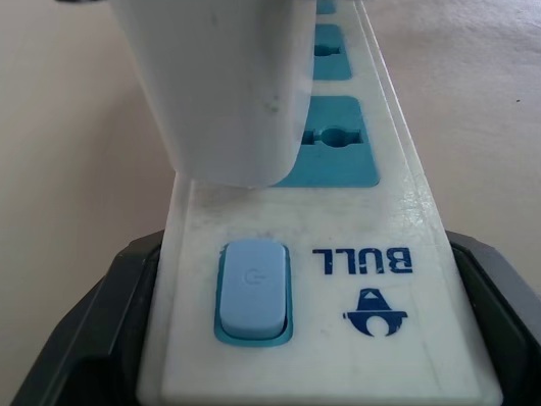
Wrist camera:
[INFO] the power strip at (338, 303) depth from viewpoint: 70 mm.
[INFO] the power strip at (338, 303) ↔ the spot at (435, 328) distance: 16 mm.
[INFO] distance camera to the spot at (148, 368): 63 mm.
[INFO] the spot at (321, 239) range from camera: 79 mm.
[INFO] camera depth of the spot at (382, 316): 69 mm.
